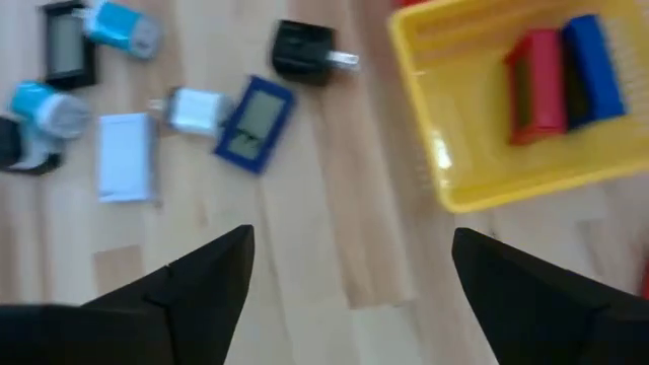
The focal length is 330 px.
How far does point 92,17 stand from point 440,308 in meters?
0.305

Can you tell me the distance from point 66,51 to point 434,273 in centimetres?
31.0

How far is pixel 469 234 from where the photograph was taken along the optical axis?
9.9 cm

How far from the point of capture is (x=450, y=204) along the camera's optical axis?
0.161 meters

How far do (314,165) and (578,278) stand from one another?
6.83 inches

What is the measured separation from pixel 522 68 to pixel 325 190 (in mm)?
145

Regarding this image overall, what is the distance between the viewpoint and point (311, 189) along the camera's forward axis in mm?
228

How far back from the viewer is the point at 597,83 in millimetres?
181

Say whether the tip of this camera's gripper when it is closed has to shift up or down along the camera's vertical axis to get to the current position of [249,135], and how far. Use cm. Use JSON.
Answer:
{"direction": "up", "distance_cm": 5.2}

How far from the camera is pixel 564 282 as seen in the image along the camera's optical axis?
0.224ft

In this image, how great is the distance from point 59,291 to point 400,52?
0.931 ft

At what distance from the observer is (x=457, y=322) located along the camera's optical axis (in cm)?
20.8

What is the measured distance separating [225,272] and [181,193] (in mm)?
174

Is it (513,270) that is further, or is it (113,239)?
(113,239)

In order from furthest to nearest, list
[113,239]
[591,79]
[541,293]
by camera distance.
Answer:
[113,239] → [591,79] → [541,293]

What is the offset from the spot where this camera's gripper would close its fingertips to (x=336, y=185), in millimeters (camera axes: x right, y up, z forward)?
(-3, 18, 117)

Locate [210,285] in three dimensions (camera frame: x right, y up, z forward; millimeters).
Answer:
(-26, -23, 75)

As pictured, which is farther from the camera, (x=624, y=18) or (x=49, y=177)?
(x=49, y=177)

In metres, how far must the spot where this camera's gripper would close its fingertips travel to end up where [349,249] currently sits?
0.114

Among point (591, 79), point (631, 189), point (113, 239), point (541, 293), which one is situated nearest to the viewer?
point (541, 293)

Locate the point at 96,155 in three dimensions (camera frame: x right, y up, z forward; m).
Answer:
(-0.172, 0.022, 0.247)

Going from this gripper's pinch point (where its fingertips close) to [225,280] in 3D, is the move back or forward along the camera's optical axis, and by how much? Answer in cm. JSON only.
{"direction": "back", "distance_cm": 2.6}

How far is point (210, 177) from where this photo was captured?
0.236 m

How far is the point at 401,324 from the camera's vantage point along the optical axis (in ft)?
0.694

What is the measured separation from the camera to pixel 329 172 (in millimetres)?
228

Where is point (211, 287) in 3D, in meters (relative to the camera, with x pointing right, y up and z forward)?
(-0.026, -0.024, 0.076)
